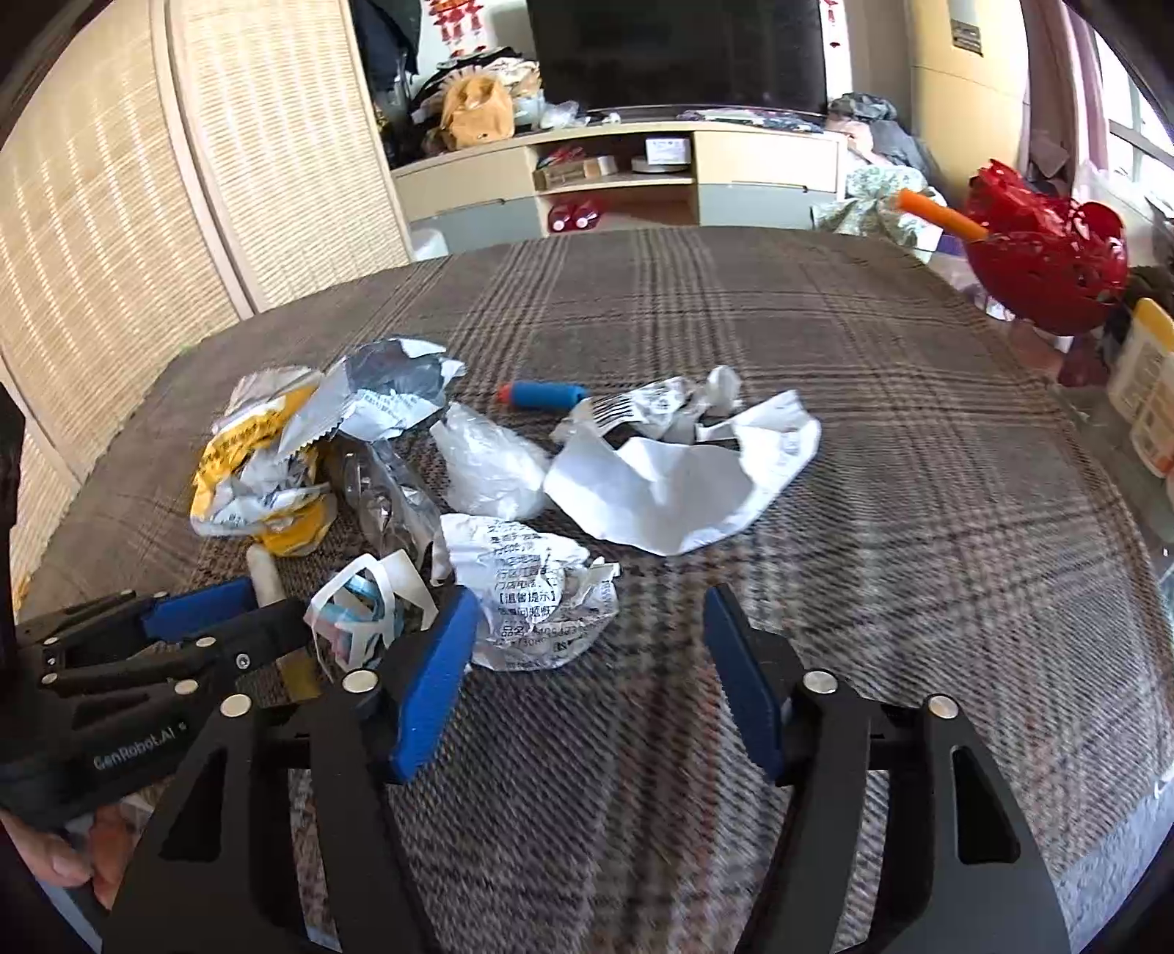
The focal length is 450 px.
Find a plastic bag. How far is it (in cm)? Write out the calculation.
Position in the image: (499, 468)
Edges: (438, 446), (545, 502)
Span in the image = sqrt((545 - 438)^2 + (502 - 446)^2) = 121 px
Real span ≈ 3.9 cm
Depth = focal length * real span / span in the image = 450 * 3.9 / 121 = 14.5 cm
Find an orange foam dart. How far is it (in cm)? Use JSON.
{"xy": [923, 207], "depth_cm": 25.1}
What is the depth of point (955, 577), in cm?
12.2
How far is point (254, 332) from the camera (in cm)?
42.5
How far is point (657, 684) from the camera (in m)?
0.121
